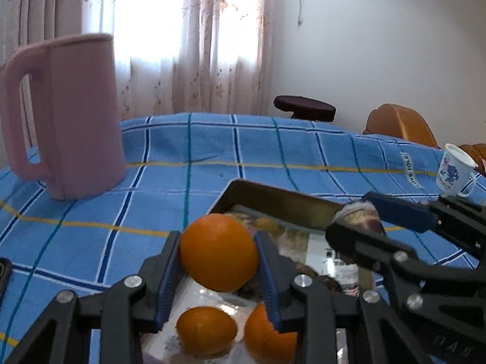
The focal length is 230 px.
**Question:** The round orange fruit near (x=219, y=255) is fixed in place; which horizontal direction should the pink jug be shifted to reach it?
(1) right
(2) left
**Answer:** (1)

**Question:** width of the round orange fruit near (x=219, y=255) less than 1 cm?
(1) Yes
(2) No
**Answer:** (2)

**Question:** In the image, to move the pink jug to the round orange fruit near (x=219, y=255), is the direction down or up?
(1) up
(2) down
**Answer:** (2)

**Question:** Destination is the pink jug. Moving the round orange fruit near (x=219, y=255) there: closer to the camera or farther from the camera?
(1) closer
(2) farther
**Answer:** (2)

